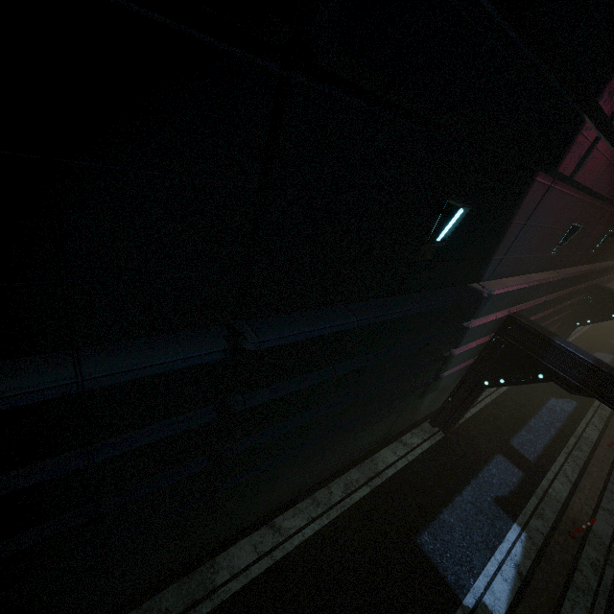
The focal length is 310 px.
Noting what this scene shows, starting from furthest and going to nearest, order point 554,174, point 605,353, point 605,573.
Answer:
point 605,353, point 605,573, point 554,174

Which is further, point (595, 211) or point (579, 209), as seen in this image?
point (595, 211)

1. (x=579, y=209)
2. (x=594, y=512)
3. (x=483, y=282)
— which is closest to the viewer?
(x=483, y=282)

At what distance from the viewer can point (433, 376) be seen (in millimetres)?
8344

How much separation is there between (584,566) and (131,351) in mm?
12651

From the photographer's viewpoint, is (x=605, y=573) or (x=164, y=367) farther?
(x=605, y=573)

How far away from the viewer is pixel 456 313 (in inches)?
241

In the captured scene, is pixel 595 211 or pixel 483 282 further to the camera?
pixel 595 211

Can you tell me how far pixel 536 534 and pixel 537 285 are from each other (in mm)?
7112

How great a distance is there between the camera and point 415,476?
924 cm

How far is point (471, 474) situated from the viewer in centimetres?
986

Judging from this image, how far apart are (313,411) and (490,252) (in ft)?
14.7

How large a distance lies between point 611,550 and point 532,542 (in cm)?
274

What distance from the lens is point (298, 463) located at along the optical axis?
5.86 m

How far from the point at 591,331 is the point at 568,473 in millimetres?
19867

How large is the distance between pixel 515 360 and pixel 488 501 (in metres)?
4.37

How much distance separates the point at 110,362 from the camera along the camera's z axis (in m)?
2.45

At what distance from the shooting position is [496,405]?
13.2 m

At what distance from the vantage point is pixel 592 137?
503 cm

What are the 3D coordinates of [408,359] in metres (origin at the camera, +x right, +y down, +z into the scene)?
(1.99, 1.03, 6.04)

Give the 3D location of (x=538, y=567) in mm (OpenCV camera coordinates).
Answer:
(6014, 6761, 7969)

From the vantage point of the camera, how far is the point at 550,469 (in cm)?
1098

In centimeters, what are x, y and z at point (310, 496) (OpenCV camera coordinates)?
(9, 487, 789)
